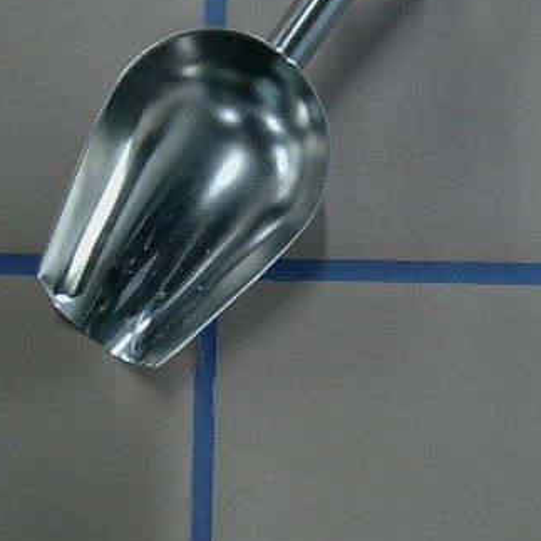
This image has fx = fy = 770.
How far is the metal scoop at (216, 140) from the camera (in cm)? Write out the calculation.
True size ≈ 9.5 cm
Edges: (107, 99), (323, 181)
Size in the image = sqrt((323 - 107)^2 + (181 - 99)^2) = 231 px
Depth = focal length * true size / size in the image = 770 * 9.5 / 231 = 31.7 cm
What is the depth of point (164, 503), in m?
0.36
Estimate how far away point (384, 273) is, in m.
0.35
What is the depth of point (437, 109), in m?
0.35
